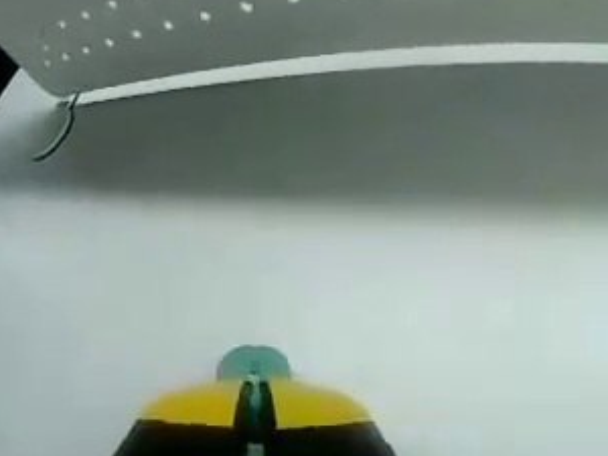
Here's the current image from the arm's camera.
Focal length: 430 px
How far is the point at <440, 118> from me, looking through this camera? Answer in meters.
0.184 m
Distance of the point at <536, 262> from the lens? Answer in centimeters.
14.2 cm
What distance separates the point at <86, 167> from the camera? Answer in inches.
10.4 in
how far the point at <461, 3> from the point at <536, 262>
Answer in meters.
0.113 m
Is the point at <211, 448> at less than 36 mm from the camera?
Nope
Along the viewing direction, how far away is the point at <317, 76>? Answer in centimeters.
22.3 cm
